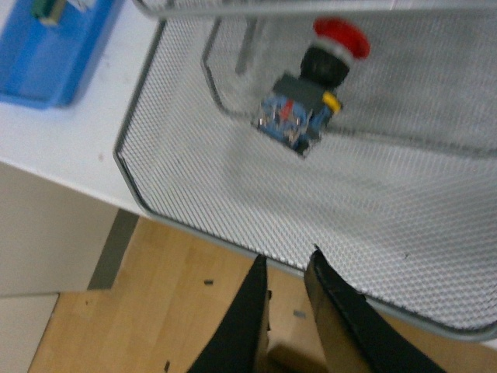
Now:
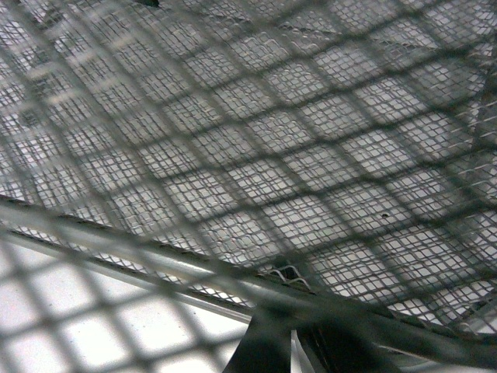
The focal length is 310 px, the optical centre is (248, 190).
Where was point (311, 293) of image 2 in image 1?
on the gripper
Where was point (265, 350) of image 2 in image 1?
on the gripper
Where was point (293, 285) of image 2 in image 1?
on the gripper
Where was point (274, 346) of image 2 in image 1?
on the gripper
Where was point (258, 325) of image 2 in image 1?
on the gripper
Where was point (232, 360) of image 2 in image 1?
on the gripper
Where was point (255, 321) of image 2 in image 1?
on the gripper
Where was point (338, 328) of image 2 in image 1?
on the gripper
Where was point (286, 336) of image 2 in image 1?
on the gripper
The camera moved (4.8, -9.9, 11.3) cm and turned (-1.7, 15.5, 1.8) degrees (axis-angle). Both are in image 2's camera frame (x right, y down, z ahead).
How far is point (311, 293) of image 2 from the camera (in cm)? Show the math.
Same point in image 1: it moves with the camera, so can't triangulate
Depth by eye ≈ 7.6 cm
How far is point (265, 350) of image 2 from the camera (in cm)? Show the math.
Same point in image 1: it moves with the camera, so can't triangulate
Depth by eye ≈ 6.2 cm
